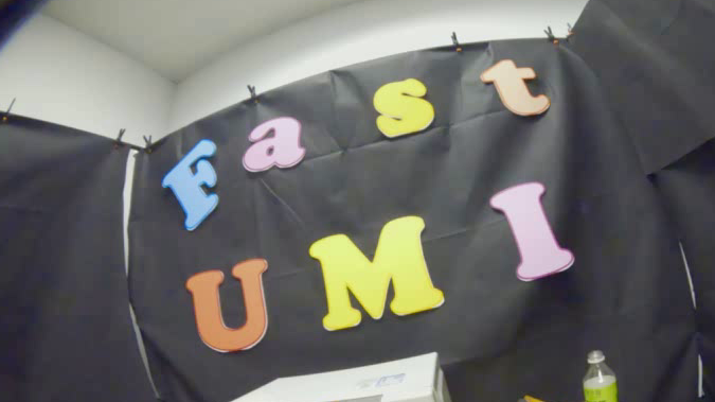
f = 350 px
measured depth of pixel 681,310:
21.9 inches
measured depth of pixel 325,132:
42.8 inches
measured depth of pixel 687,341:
20.3 inches
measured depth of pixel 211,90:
73.8 inches
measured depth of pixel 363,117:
42.6 inches
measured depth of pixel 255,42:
76.5 inches
